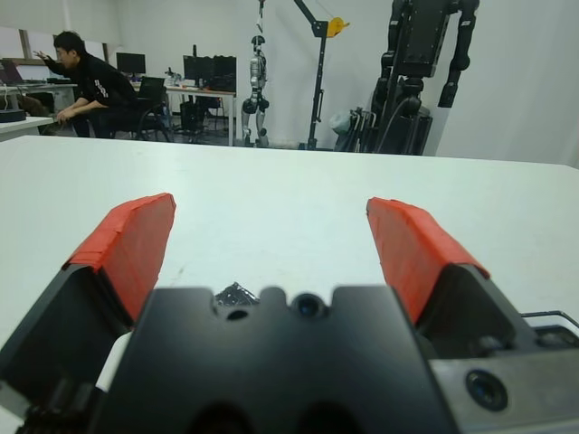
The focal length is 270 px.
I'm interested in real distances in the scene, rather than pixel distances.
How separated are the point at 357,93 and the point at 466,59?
142.1 cm

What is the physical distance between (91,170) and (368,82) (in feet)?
9.378

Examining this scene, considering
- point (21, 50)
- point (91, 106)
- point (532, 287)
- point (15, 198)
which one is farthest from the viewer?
point (21, 50)

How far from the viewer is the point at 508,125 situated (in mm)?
2140

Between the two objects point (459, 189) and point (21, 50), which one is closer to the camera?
point (459, 189)

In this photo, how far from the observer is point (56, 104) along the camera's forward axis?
2362 millimetres

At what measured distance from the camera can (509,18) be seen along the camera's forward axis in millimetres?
1877

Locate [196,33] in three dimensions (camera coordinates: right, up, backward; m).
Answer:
(-0.836, 2.144, -3.000)

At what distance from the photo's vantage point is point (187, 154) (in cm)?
61.9

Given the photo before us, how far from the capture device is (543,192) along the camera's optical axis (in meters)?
0.520

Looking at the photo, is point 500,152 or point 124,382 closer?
point 124,382

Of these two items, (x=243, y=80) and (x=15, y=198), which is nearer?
(x=15, y=198)

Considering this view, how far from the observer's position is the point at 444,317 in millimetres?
78

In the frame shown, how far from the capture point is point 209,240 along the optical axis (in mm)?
287

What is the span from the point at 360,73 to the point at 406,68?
1229 mm

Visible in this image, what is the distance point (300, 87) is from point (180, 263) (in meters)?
2.851

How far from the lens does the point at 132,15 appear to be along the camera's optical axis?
118.42 inches

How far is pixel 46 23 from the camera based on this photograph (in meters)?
2.754

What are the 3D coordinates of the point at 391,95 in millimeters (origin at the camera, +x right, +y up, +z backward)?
(774, 860, -1769)

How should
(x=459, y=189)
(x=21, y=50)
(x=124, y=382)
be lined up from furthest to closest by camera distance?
(x=21, y=50)
(x=459, y=189)
(x=124, y=382)

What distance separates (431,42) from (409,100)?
13.02 inches

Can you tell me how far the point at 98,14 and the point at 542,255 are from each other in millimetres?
4266

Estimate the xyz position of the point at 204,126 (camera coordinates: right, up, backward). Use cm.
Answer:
(-85.8, 127.5, -342.2)
